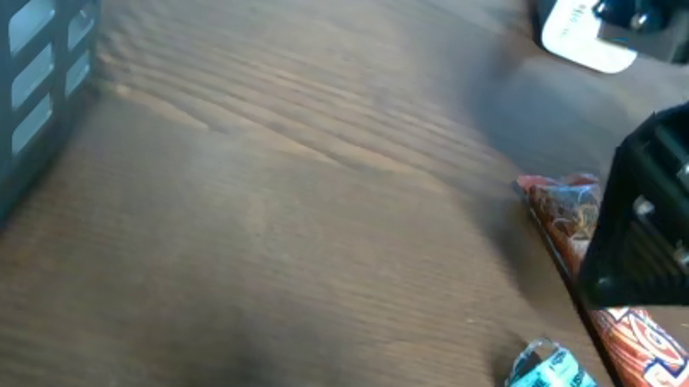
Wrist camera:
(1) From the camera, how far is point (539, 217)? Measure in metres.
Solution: 0.316 m.
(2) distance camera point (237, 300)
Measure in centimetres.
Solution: 23.2 cm.
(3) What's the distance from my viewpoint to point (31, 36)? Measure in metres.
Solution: 0.177 m.
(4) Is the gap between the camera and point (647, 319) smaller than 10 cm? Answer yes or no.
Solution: No.
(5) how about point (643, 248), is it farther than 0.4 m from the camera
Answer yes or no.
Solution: No.
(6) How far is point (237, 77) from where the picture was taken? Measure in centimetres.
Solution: 32.7 cm.
